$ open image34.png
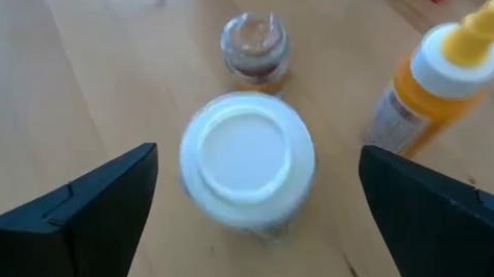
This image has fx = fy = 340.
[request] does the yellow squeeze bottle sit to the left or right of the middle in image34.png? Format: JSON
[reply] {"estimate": "right"}
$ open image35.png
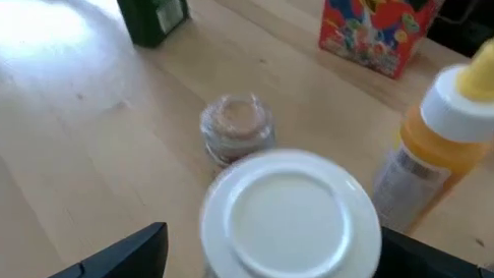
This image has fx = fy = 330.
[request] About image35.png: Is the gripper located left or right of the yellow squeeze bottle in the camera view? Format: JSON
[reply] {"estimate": "left"}
